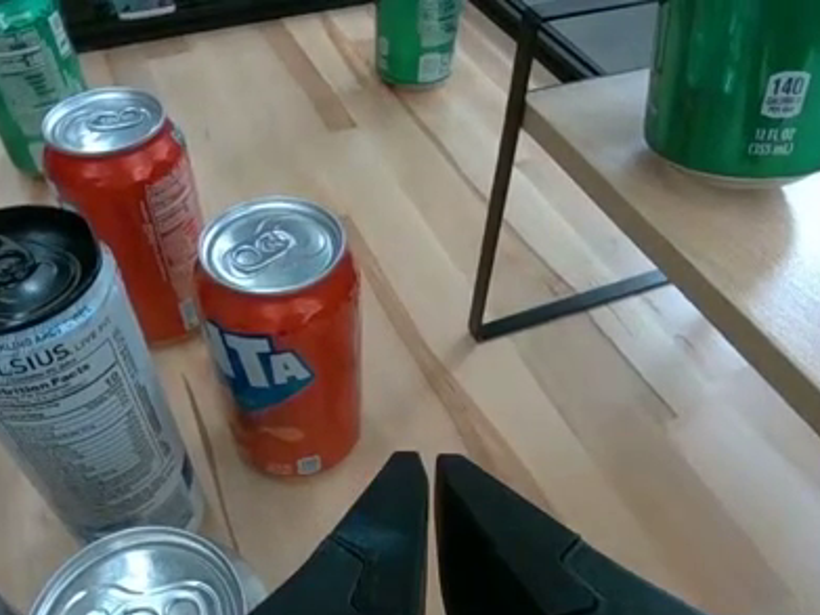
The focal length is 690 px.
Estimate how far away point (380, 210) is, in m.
0.463
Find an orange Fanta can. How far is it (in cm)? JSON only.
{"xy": [282, 334], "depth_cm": 24.7}
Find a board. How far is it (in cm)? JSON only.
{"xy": [802, 273], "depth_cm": 21.2}
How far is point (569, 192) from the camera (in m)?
0.477
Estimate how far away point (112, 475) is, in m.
0.238
